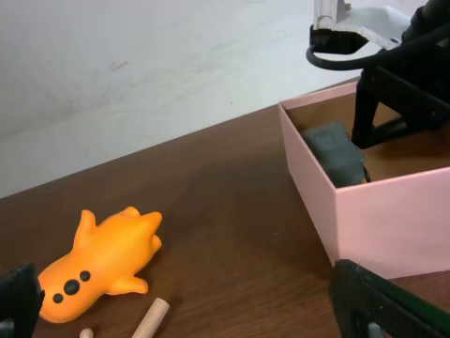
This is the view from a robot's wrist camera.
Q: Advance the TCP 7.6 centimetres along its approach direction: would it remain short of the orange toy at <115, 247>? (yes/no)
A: yes
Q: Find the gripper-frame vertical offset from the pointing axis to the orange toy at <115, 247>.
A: down 13.5 centimetres
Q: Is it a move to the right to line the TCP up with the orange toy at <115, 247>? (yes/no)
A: no
